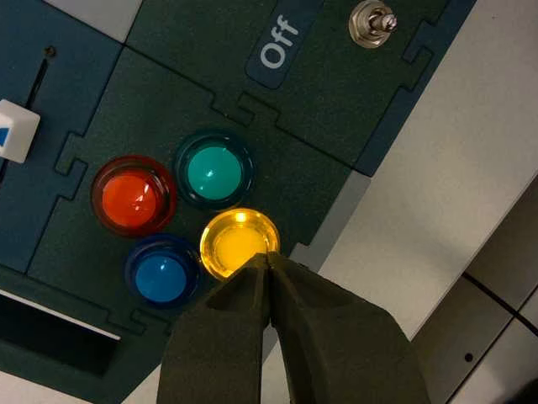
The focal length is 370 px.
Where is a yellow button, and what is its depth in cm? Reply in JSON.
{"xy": [239, 241], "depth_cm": 14.6}
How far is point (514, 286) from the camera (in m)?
0.354
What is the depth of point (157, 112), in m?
0.136
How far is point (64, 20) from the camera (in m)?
0.127
